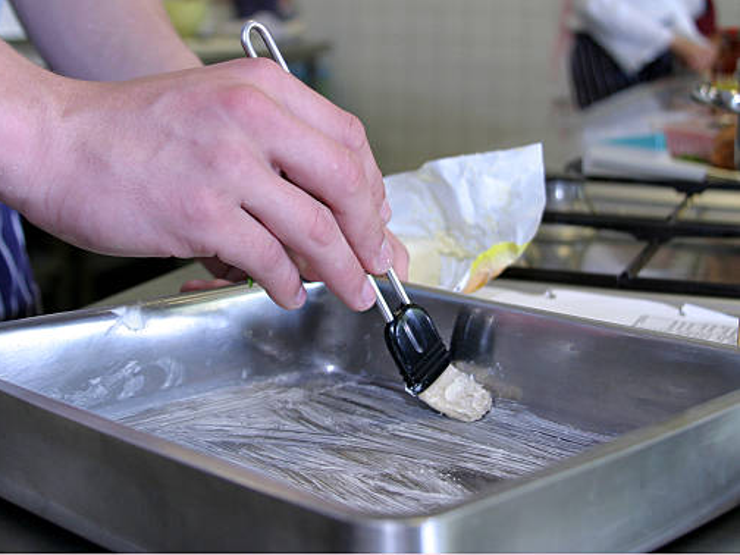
Measured point to point, the paper on counter @ <626, 313> and the white wax paper @ <467, 215> are 106 mm apart.
The distance from the camera to the white wax paper @ <467, 215> is 839 mm.
The distance from the camera to the paper on counter @ <626, 313> is 780 mm.
